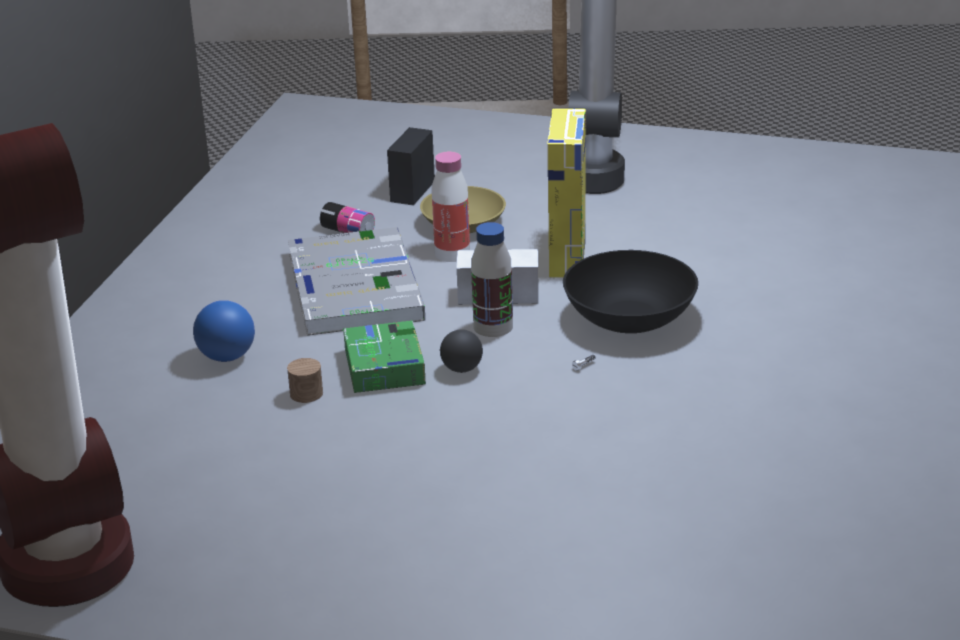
Q: Please tell me whether point column 651, row 156 or the cylinder seen at column 305, row 380 is farther from the camera.
A: Point column 651, row 156 is the more distant one.
Q: how far away is the ball seen at column 223, row 331 from the camera in this shot
A: I'd say 6.2 feet.
Q: Please report how much more distance separates the camera from the box seen at column 384, row 356 than from point column 244, row 619.
A: By about 1.0 feet.
